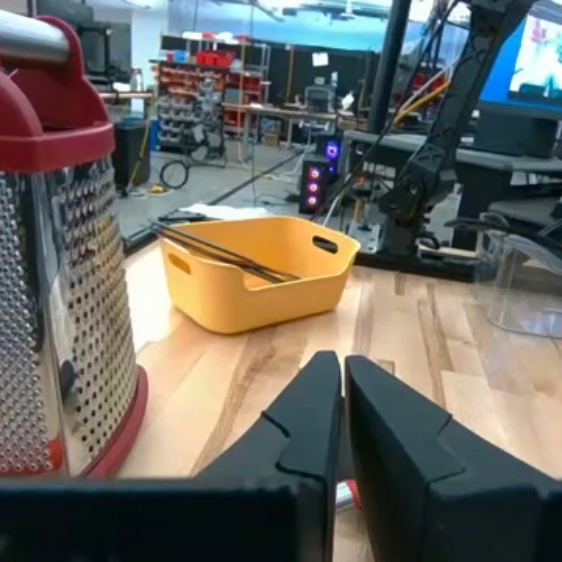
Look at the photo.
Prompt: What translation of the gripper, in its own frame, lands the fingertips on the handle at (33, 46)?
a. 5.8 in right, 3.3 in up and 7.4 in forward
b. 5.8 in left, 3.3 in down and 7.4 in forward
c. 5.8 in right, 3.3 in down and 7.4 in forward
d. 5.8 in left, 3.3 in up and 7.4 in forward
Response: d

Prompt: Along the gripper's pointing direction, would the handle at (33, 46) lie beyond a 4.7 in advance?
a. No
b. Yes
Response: b

